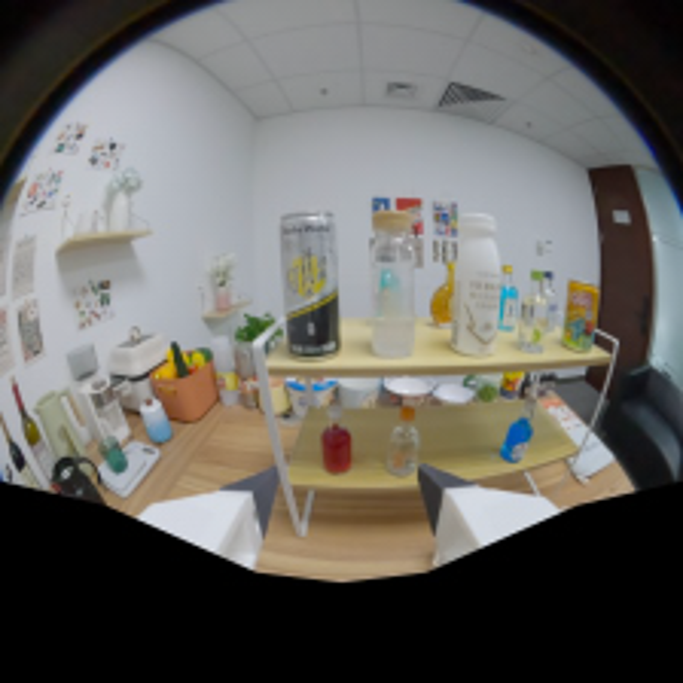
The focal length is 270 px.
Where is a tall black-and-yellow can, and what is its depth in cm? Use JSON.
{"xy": [309, 285], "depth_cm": 23.8}
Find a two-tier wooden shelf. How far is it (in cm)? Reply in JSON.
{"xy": [458, 364], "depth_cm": 24.4}
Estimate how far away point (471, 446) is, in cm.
35.5
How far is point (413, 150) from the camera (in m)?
1.650
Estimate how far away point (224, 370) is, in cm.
74.6
